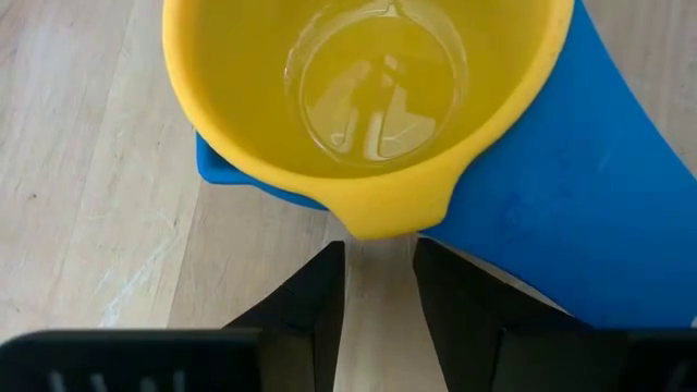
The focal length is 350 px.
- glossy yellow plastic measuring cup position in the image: column 365, row 99
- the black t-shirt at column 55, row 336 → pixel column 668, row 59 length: No black t-shirt in view.
